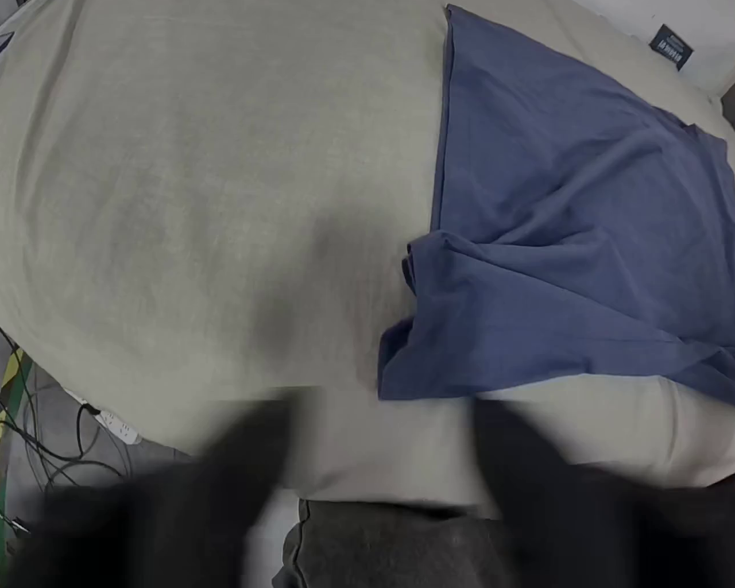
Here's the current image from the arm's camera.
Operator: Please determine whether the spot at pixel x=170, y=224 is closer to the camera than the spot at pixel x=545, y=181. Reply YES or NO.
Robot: YES
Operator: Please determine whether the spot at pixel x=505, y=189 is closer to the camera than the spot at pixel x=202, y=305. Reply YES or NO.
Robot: NO
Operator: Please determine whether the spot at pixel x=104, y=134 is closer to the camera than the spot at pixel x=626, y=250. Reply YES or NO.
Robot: YES
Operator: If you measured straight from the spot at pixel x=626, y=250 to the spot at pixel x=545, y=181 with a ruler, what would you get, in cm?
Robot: 9.2 cm
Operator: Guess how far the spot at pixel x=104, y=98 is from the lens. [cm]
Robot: 15.0 cm
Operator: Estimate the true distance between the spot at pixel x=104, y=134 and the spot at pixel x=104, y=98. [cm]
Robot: 3.7 cm
